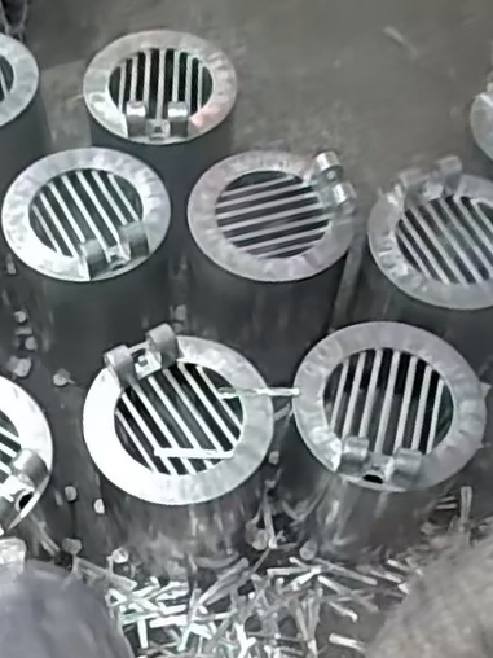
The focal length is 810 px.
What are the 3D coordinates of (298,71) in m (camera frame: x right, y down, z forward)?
(0.038, -0.194, 0.673)

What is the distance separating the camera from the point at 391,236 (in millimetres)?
441

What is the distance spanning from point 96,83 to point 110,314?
13.4 cm

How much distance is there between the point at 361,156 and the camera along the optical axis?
62.1 centimetres

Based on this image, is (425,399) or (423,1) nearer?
(425,399)

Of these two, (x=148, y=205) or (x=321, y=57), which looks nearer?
(x=148, y=205)

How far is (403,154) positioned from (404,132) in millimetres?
21

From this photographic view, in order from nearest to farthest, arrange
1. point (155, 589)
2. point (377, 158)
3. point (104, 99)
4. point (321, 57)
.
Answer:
1. point (155, 589)
2. point (104, 99)
3. point (377, 158)
4. point (321, 57)

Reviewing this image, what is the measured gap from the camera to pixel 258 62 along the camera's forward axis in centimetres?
67.0

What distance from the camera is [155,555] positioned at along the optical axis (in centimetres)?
43.2

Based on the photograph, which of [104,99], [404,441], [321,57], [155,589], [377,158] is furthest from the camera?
[321,57]

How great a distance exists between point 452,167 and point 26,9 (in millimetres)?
408

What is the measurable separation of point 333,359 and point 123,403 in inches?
4.06

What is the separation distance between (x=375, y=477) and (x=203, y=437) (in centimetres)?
8.0

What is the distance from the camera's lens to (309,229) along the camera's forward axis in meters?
0.45

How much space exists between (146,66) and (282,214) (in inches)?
5.12

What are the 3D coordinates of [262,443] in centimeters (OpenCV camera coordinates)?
(0.7, 5.3, 37.0)

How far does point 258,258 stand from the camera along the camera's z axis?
428mm

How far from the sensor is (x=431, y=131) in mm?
628

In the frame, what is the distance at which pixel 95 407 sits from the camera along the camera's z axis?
37.6 cm

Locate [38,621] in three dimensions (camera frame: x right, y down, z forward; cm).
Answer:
(-7.2, 10.1, 26.8)

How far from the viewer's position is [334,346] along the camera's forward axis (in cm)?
40.4

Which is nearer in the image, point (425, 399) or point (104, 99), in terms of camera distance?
point (425, 399)
